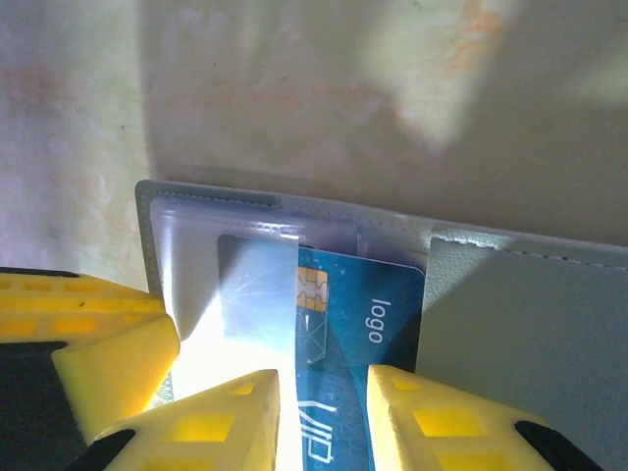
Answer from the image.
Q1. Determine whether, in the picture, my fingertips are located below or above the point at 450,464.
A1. above

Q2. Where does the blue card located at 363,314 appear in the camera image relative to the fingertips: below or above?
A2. above

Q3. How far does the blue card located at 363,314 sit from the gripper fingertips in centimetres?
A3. 2.1 centimetres

